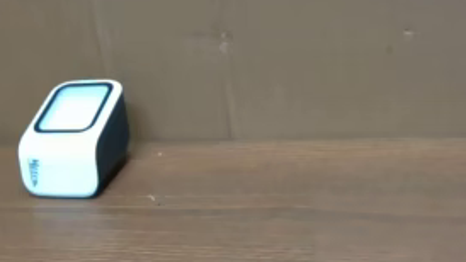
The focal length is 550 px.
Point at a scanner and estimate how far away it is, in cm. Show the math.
Location: (77, 138)
Edge pixels: (21, 139), (130, 139)
Size in the image = 130 − 21 = 109 px
Actual size ≈ 11.6 cm
Distance from the camera = focal length × actual size ÷ size in the image = 550 × 11.6 ÷ 109 = 58.5 cm
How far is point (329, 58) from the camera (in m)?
0.591
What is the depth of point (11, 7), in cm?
66.5
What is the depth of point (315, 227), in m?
0.466
